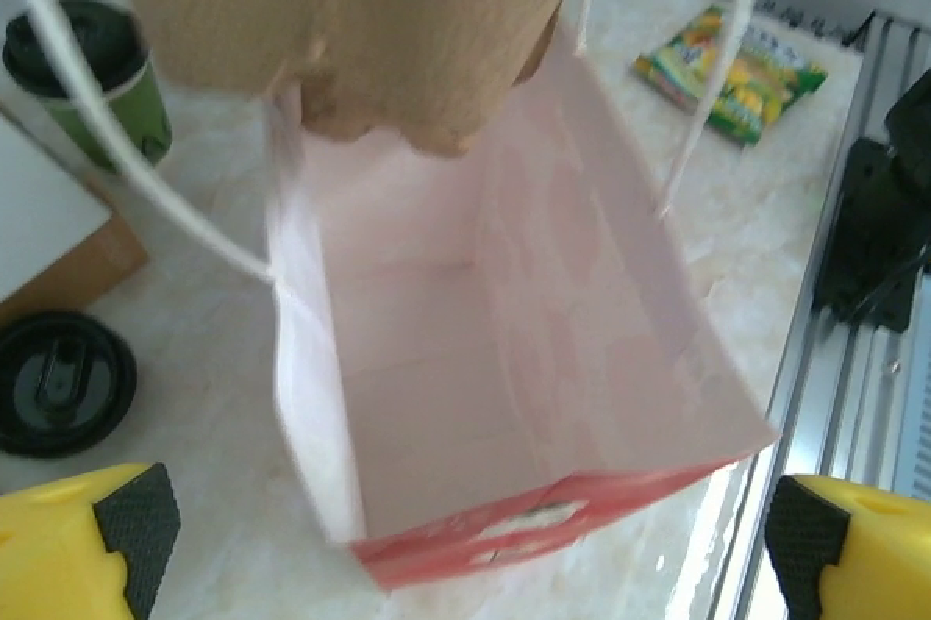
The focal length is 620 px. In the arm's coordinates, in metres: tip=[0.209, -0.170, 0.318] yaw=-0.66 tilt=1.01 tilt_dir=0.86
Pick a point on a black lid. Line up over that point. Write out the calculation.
Black lid: at (57, 374)
Going straight down, the gripper lands at: (428, 615)
Error right in the image ≈ -0.240 m
Error up in the image ≈ 0.130 m
Image right, in the arm's axes = (cos(yaw), sin(yaw)) = (cos(-0.66), sin(-0.66)) = (0.790, -0.613)
Image up, in the arm's axes = (-sin(yaw), cos(yaw)) = (0.613, 0.790)
Move = error right · image right + error up · image up = -0.240 · (0.790, -0.613) + 0.130 · (0.613, 0.790) = (-0.110, 0.250) m
New position = tip + move = (0.209, -0.170) + (-0.110, 0.250) = (0.099, 0.080) m
Length of the move = √((-0.110)² + 0.250²) = 0.273 m
Lined up before the move (within 0.02 m)? 0.273 ≥ 0.02, so no
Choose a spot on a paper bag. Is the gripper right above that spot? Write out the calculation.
Paper bag: at (506, 374)
Going straight down, the gripper lands at: (428, 615)
Error right in the image ≈ 0.050 m
Error up in the image ≈ 0.150 m
Image right, in the arm's axes = (cos(yaw), sin(yaw)) = (cos(-0.66), sin(-0.66)) = (0.790, -0.613)
Image up, in the arm's axes = (-sin(yaw), cos(yaw)) = (0.613, 0.790)
Move = error right · image right + error up · image up = 0.050 · (0.790, -0.613) + 0.150 · (0.613, 0.790) = (0.131, 0.088) m
New position = tip + move = (0.209, -0.170) + (0.131, 0.088) = (0.340, -0.082) m
Length of the move = √(0.131² + 0.088²) = 0.158 m
Lined up (within 0.02 m)? 0.158 ≥ 0.02, so no
